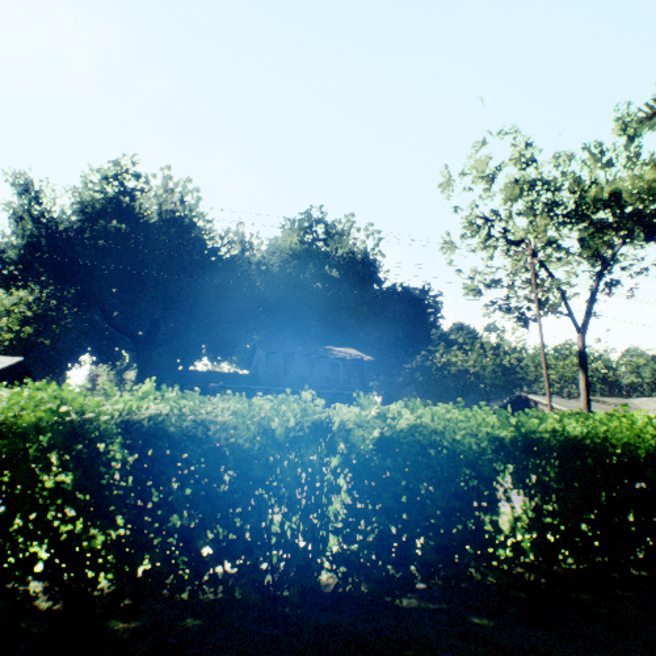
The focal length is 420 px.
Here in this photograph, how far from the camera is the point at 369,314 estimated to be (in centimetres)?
6682

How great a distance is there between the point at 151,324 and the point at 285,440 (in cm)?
5390

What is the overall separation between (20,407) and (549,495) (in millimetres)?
5095

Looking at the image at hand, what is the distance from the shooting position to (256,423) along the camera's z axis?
4017 mm

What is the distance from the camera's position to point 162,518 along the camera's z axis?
11.0ft

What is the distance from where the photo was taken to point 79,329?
7701cm

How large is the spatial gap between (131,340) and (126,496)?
197ft

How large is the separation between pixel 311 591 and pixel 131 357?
71.4 metres

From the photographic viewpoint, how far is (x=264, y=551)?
11.5 feet

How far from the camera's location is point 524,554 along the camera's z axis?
466 cm

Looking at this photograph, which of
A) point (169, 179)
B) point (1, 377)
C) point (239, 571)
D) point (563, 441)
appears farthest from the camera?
point (169, 179)

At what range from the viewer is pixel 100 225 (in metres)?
44.2

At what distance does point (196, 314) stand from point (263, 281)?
52.5ft

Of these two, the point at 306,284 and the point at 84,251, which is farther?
the point at 306,284

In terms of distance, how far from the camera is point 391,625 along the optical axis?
3589 millimetres

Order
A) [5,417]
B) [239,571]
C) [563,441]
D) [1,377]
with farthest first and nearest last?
1. [1,377]
2. [563,441]
3. [239,571]
4. [5,417]

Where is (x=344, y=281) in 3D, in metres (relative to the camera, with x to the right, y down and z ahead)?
(2.40, -7.30, 64.89)

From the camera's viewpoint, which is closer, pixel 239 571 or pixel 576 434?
pixel 239 571

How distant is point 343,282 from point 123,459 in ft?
197

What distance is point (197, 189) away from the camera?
50.9m

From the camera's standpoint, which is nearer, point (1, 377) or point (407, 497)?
point (407, 497)

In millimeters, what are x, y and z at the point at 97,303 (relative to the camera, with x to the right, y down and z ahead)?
(-26380, -2824, 46468)

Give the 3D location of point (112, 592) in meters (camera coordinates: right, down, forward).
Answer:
(-1.59, 1.93, 3.07)
